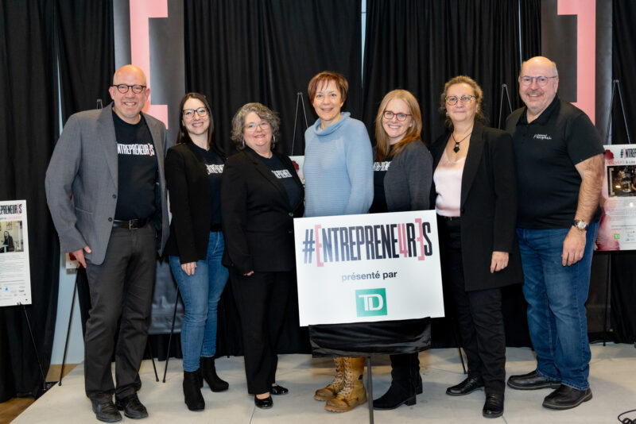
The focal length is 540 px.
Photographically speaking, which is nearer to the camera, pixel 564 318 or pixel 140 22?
pixel 564 318

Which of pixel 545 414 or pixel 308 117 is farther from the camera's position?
pixel 308 117

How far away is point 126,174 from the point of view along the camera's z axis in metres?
2.98

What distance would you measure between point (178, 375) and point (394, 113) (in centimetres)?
230

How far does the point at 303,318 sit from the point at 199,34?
8.09ft

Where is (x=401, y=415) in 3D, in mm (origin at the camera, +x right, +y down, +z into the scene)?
(446, 1095, 2898)

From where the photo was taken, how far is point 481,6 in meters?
4.07

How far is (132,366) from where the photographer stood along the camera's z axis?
3.11m

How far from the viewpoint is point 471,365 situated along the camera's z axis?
3191 mm

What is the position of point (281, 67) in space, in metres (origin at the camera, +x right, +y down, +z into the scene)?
(-0.28, -1.09, 4.05)

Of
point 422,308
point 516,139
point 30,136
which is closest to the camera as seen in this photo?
point 422,308

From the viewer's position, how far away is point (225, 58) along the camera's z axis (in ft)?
13.2

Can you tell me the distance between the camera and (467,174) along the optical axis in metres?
2.76

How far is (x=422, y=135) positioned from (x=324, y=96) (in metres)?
1.47

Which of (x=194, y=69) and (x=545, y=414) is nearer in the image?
(x=545, y=414)

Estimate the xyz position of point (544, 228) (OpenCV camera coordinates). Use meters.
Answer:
(1.26, 0.09, 3.00)

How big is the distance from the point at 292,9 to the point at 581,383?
124 inches

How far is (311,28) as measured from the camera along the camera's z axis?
4.01 m

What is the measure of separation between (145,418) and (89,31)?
2.72 metres

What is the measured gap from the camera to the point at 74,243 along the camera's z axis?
2.87 metres

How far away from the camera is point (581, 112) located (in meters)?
2.97

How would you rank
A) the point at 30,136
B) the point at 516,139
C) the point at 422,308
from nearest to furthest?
the point at 422,308
the point at 516,139
the point at 30,136

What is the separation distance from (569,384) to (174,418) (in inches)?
86.8
